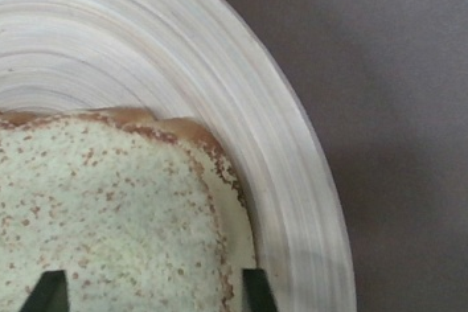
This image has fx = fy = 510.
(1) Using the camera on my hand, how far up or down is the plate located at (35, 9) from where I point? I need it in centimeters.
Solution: To bring the jaws onto the plate located at (35, 9) vertically in the wrist view, the gripper should travel 9.5 centimeters up.
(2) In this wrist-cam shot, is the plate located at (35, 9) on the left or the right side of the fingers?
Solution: To line up with the plate located at (35, 9), the gripper must shift left.
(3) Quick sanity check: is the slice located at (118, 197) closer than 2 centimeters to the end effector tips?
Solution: no
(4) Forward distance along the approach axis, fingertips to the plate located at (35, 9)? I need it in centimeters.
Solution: In the gripper's forward direction, the gap from the tips to the plate located at (35, 9) measures 7.4 centimeters.
